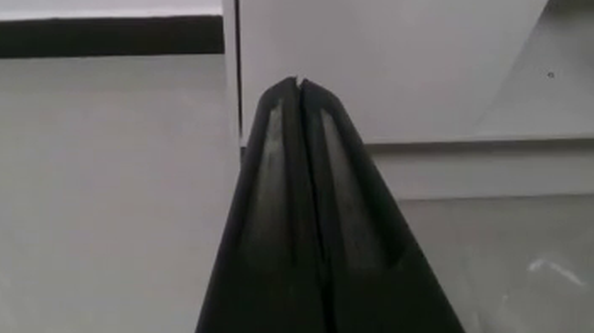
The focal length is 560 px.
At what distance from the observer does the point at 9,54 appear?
0.816m

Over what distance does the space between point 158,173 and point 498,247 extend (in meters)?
0.471

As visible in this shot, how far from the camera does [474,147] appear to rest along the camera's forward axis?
806mm

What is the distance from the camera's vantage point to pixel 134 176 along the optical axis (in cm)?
76.1

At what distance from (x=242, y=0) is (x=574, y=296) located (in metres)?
0.579

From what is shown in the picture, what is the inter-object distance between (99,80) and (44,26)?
11.2 cm

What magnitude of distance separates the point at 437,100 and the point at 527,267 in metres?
0.300

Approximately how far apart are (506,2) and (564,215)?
42.5 cm

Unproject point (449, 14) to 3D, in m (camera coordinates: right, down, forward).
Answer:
(0.131, -0.134, 0.487)

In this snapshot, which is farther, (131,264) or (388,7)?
(131,264)

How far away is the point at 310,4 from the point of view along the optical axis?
458 millimetres

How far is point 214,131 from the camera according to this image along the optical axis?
80.6 cm

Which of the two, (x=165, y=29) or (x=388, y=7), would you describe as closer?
(x=388, y=7)

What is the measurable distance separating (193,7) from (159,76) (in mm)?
121

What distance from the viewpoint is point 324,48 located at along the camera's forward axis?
50.6 cm

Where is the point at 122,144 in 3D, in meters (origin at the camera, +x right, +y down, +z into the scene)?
(-0.254, -0.032, 0.781)

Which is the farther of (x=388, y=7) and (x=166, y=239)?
(x=166, y=239)

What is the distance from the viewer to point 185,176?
30.25 inches

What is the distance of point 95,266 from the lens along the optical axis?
0.698 m

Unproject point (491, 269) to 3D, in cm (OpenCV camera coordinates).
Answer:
(24.8, 13.2, 75.1)

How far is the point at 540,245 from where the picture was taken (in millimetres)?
775
